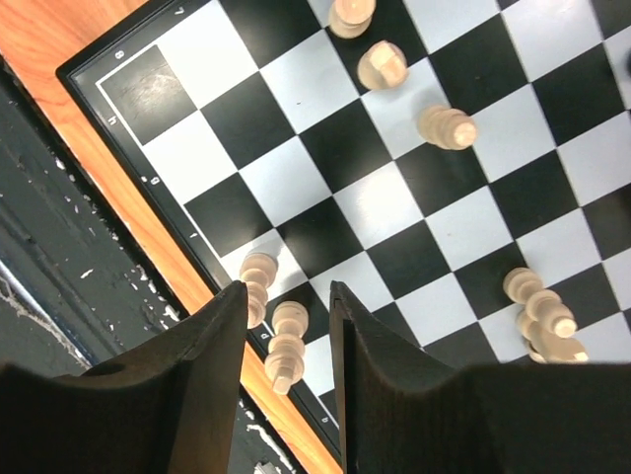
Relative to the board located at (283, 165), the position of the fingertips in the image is lower.
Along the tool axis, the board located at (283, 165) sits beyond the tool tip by 3 in.
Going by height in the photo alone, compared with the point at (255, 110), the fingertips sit lower.
